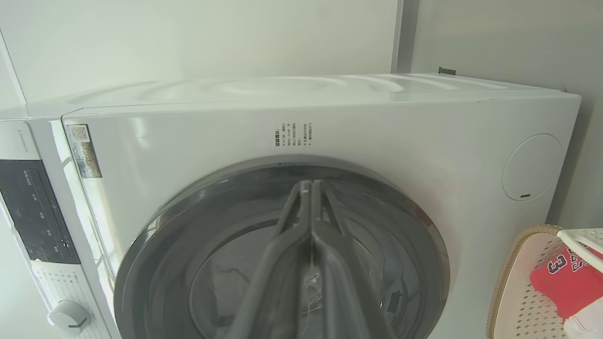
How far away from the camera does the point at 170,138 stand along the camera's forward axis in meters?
0.37

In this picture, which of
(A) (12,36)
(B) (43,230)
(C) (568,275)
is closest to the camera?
(C) (568,275)

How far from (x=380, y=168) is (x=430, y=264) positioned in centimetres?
17.0

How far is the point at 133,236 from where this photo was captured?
1.336 ft

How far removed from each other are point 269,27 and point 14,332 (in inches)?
56.60

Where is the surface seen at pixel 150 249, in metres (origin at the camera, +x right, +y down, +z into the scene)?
(-0.193, 0.103, 0.386)

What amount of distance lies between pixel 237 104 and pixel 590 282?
485 millimetres

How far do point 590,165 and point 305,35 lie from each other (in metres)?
0.75

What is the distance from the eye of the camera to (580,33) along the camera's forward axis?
0.41 metres

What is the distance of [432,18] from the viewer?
854mm

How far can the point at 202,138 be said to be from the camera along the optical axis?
370 millimetres

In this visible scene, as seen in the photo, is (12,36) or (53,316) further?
(12,36)

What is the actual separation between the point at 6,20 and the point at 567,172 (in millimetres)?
1325

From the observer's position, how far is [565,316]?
341 millimetres

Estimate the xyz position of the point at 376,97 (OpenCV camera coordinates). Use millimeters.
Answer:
(105, -101, 409)

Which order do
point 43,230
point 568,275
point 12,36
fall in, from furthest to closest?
point 12,36, point 43,230, point 568,275

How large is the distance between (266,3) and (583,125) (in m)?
0.78

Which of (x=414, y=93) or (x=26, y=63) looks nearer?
(x=414, y=93)

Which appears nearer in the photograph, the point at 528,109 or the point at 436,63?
the point at 528,109

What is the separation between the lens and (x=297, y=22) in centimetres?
86.4

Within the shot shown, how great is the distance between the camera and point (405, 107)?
37.7cm

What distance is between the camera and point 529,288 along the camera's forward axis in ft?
1.34

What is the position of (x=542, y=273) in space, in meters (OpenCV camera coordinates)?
(0.343, 0.148, 0.379)
